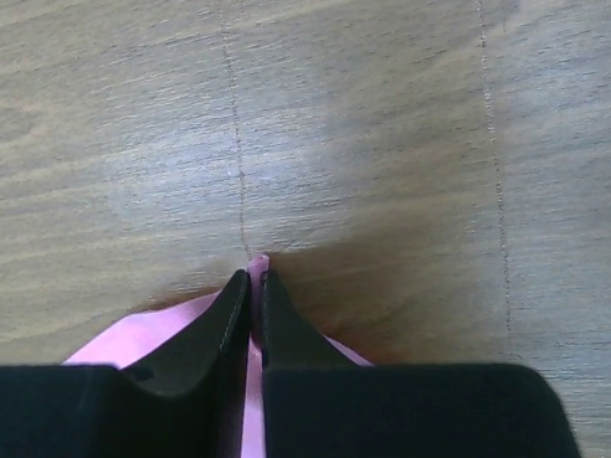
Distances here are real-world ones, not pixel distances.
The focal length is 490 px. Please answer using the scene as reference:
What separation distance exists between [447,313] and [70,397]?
123 millimetres

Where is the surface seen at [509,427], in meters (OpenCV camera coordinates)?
(0.013, 0.013, 0.032)

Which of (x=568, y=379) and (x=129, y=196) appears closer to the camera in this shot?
(x=568, y=379)

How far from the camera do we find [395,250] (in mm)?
140

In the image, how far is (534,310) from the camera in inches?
5.29

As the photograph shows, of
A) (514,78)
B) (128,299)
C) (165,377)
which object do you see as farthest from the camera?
(128,299)

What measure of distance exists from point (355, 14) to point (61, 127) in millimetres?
104

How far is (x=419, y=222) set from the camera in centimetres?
13.7

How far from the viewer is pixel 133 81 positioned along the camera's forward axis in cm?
14.9

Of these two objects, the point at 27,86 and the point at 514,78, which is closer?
the point at 514,78

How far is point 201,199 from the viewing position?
152mm

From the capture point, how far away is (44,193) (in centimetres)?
16.8

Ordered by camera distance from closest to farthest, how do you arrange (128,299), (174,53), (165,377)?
(165,377) → (174,53) → (128,299)

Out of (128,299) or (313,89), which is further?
(128,299)

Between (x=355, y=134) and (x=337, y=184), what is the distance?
0.015m

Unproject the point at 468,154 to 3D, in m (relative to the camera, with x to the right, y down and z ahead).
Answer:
(0.042, -0.019, 0.129)

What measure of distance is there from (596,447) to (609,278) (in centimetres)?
4.9

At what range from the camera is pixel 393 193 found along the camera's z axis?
13.6cm

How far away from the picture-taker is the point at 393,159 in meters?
0.134

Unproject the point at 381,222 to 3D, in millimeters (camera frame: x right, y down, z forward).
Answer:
(21, -2, 139)

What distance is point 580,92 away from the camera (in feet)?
0.392

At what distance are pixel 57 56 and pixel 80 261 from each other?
0.232 ft
